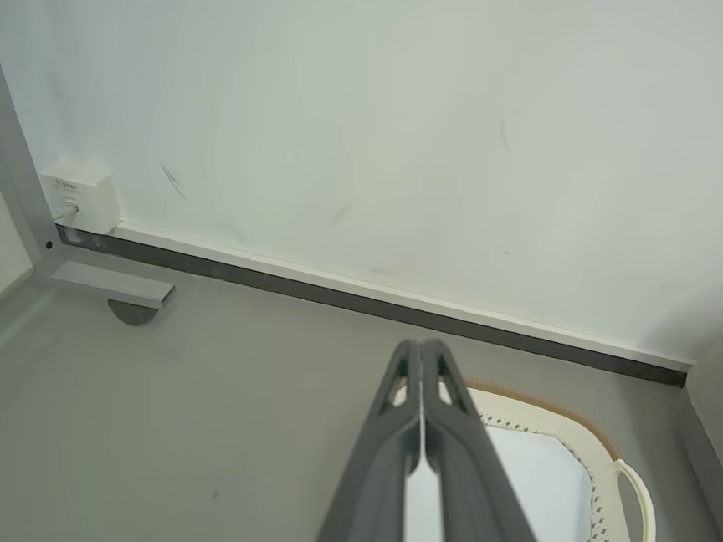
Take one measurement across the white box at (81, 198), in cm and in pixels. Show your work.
Real size: about 10.3 cm
Edges: (73, 164), (90, 231)
Size in pixels = sqrt((90 - 73)^2 + (231 - 164)^2) = 69 px
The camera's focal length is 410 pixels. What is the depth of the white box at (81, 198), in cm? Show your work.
Distance from the camera = focal length * real size / size in pixels = 410 * 10.3 / 69 = 61.2 cm
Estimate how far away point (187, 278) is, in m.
0.737
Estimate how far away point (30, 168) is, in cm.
50.1
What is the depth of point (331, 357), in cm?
68.8
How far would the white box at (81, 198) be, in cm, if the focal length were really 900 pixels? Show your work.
Distance from the camera = focal length * real size / size in pixels = 900 * 10.3 / 69 = 134.3 cm
